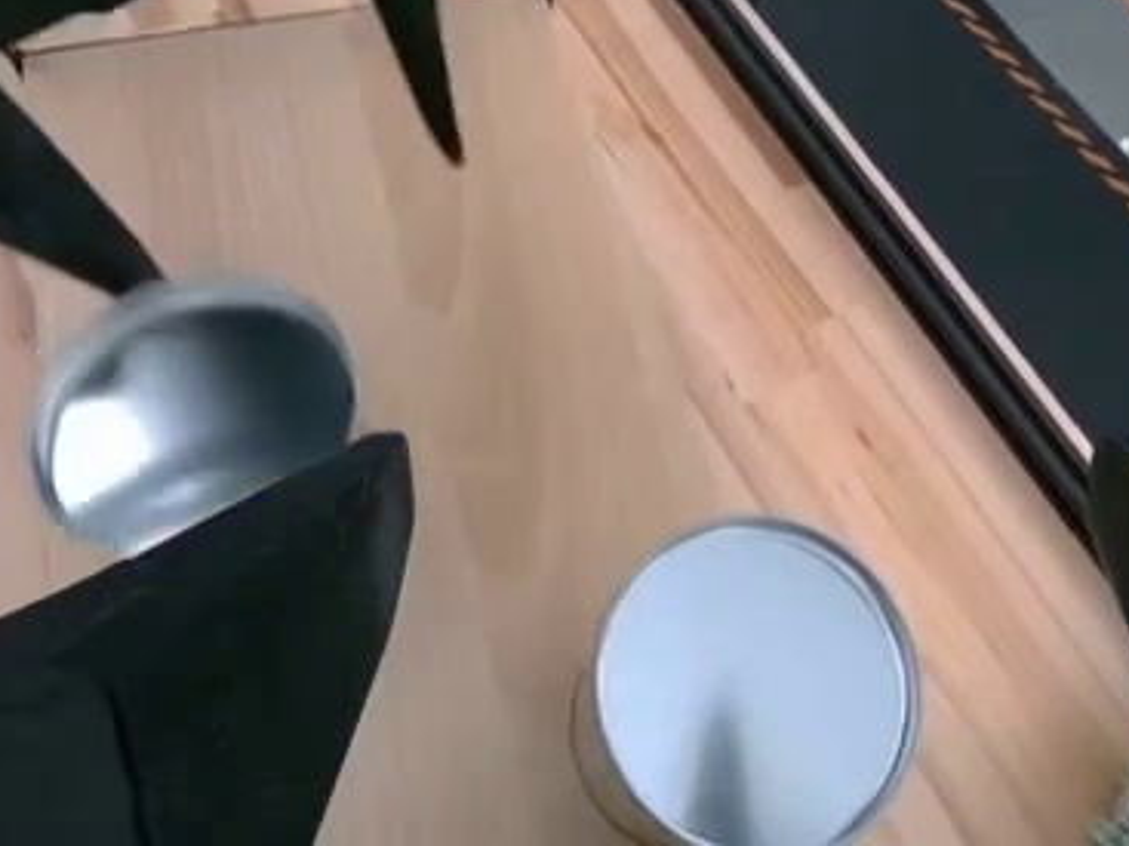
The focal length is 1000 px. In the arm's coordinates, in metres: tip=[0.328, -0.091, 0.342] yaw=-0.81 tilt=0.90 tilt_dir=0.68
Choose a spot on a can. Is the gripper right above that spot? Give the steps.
Can: pixel (746, 709)
Where the gripper would land: (663, 664)
Offset right in the picture: about 0.017 m
Offset up in the picture: about -0.008 m
Picture right, in the arm's axes = (cos(yaw), sin(yaw)) = (cos(-0.81), sin(-0.81)) = (0.689, -0.724)
Picture up, in the arm's axes = (-sin(yaw), cos(yaw)) = (0.724, 0.689)
Move = offset right * picture right + offset up * picture up = 0.017 * (0.689, -0.724) + (-0.008) * (0.724, 0.689) = (0.006, -0.018) m
Goal = tip + move = (0.328, -0.091) + (0.006, -0.018) = (0.334, -0.109) m
Length of the move = sqrt(0.006^2 + (-0.018)^2) = 0.019 m
Lined up (within 0.02 m)? 0.019 < 0.02, so yes
